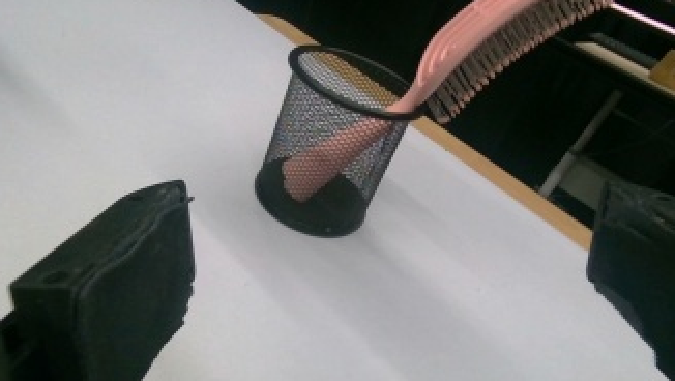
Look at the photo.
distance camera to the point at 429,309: 11 in
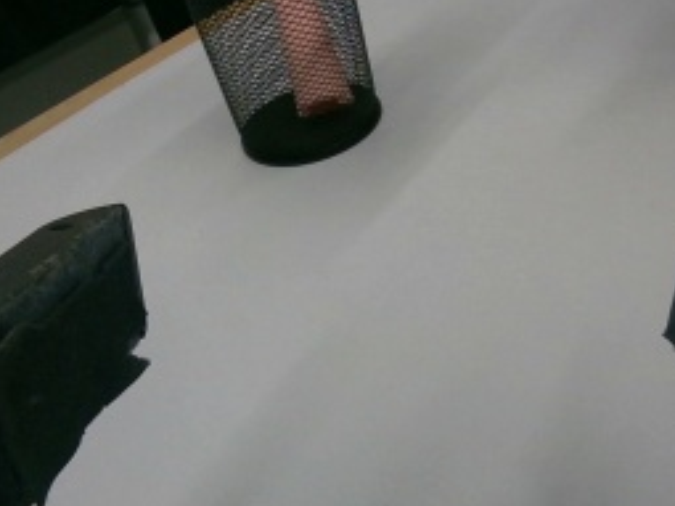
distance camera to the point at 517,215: 9 in
